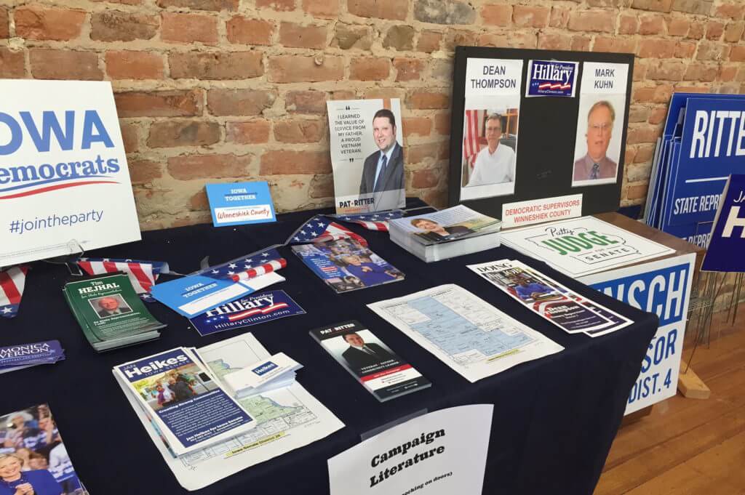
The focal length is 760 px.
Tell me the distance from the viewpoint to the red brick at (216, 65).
1.60 m
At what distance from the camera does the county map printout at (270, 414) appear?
1.07 m
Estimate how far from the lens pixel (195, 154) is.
1.65 m
